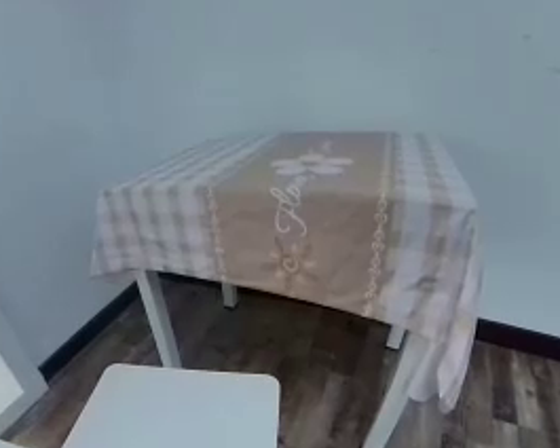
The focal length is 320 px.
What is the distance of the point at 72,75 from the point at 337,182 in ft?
3.879

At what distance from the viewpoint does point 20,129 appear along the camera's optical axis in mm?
905

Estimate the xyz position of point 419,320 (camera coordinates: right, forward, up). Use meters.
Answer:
(0.260, 0.602, -0.159)

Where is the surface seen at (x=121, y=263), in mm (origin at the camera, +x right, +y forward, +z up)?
(-424, 807, -95)

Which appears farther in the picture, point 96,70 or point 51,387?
point 96,70

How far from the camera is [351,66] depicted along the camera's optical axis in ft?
3.634

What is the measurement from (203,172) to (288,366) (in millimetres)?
791

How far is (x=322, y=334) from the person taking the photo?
1334 mm

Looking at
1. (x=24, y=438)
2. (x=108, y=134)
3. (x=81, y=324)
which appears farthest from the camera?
(x=108, y=134)

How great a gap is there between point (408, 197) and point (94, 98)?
4.257 feet

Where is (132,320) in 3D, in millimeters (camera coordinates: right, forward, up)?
(-692, 1389, -453)

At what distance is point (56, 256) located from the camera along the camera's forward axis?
3.446ft

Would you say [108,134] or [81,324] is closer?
[81,324]

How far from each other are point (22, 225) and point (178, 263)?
676mm

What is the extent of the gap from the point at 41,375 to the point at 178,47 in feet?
4.710

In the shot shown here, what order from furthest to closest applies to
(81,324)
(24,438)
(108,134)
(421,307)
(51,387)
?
(108,134), (81,324), (51,387), (24,438), (421,307)

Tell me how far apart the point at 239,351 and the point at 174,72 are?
3.782 ft

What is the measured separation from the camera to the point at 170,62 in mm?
1251

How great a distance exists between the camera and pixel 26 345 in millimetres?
886

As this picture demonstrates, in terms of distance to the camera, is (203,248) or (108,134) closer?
(203,248)

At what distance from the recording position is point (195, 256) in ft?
2.408

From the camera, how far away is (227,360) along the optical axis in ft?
3.861

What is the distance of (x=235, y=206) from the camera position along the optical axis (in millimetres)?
647
